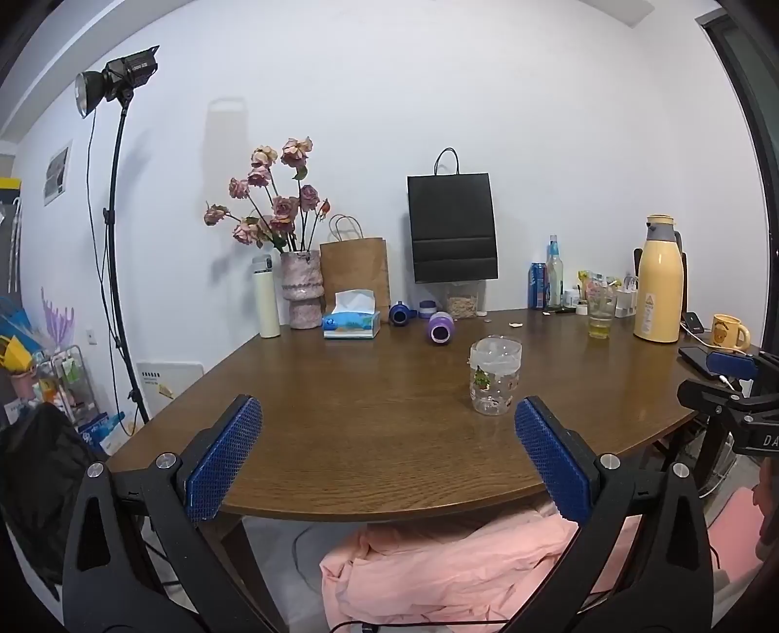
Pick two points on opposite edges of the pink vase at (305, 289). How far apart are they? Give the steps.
True size: about 12.7 cm
Edges: (282, 291), (323, 288)
Size in pixels = sqrt((323 - 282)^2 + (291 - 288)^2) = 41 px
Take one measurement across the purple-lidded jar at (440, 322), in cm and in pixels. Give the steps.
True size: about 7.3 cm
Edges: (440, 311), (440, 344)
Size in pixels = 344 - 311 = 33 px
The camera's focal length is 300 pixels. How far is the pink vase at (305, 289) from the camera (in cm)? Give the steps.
Distance from the camera = focal length * true size / size in pixels = 300 * 12.7 / 41 = 92.9 cm
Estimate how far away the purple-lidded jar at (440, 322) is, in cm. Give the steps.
Distance from the camera = focal length * true size / size in pixels = 300 * 7.3 / 33 = 66.4 cm
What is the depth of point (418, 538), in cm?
31.7
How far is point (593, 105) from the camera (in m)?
0.850
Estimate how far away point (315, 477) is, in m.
0.265
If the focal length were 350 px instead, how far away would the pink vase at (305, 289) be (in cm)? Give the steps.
Distance from the camera = focal length * true size / size in pixels = 350 * 12.7 / 41 = 108.4 cm
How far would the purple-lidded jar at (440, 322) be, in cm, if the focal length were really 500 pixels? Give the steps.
Distance from the camera = focal length * true size / size in pixels = 500 * 7.3 / 33 = 110.6 cm
